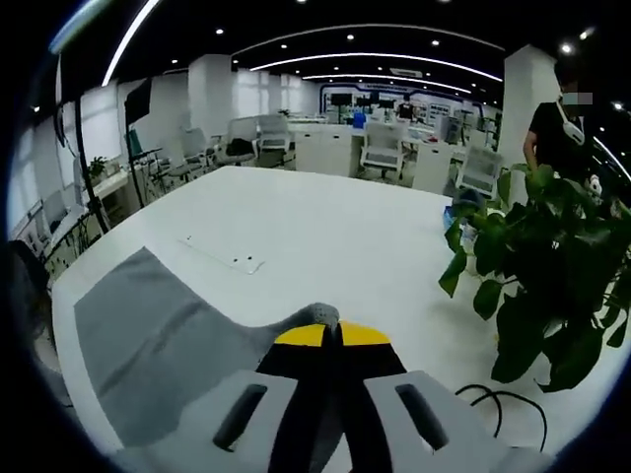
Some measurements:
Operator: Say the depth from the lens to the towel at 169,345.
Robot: about 238mm
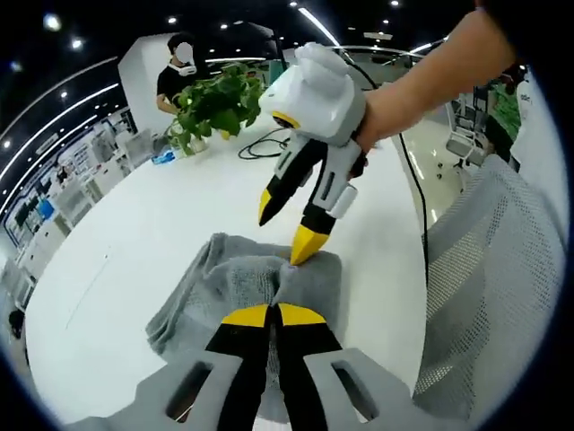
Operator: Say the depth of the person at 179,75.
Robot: about 1025mm
